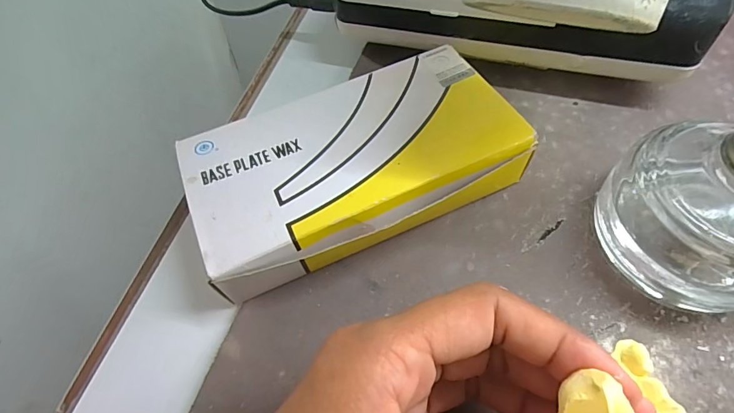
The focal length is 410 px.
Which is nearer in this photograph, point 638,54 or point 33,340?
point 638,54

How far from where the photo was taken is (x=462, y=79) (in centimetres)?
20.2

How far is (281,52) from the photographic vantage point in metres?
0.275

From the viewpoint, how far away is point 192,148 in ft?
0.620

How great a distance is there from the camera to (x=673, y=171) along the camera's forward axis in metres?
0.156

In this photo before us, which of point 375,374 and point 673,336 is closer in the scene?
point 375,374

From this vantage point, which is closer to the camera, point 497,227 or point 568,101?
point 497,227

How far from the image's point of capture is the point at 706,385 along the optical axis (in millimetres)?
155

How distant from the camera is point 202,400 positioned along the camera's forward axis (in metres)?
0.159

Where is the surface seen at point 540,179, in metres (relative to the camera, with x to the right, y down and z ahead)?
(0.089, -0.014, 0.207)

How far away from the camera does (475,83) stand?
0.199 metres

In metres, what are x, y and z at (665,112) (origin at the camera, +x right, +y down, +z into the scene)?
(0.167, -0.053, 0.227)

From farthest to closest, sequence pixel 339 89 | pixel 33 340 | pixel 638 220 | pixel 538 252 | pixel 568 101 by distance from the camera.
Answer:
pixel 33 340 > pixel 568 101 > pixel 339 89 > pixel 538 252 > pixel 638 220

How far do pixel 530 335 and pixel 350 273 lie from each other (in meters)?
0.092

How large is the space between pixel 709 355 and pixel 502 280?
0.269ft

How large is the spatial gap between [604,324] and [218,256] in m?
0.160

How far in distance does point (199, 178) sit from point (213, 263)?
0.142 ft

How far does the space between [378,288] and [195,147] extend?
107 mm

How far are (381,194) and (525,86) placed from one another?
0.132 meters

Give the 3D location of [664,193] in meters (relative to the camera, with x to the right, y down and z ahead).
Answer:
(0.115, -0.005, 0.157)

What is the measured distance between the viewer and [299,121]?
0.644 feet

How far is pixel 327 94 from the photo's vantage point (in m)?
0.207

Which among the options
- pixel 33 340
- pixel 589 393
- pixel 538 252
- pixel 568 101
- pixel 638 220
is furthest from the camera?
pixel 33 340
